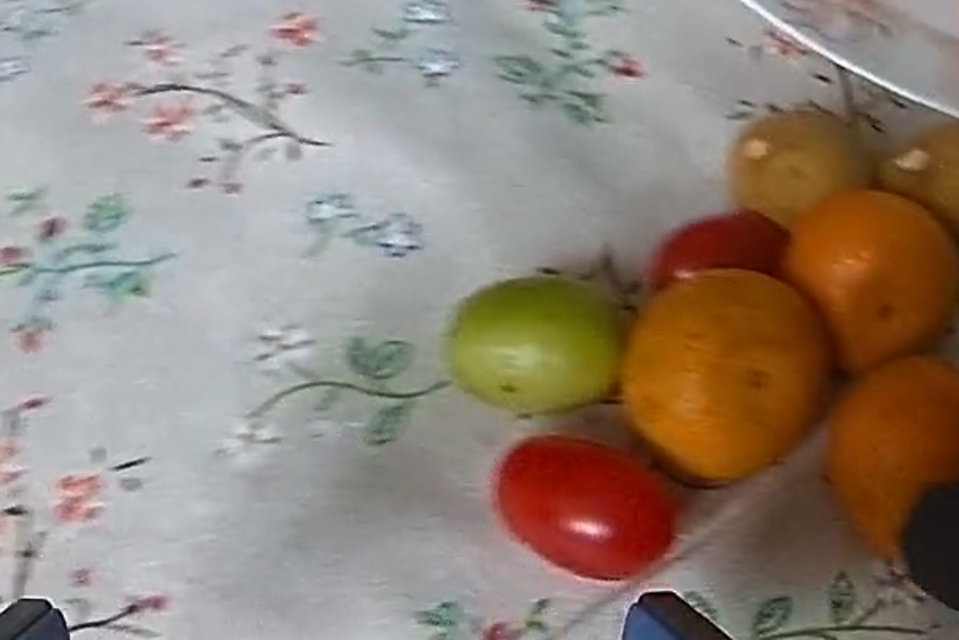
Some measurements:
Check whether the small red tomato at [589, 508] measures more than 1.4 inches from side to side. no
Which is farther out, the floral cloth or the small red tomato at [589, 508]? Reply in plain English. The floral cloth is deeper.
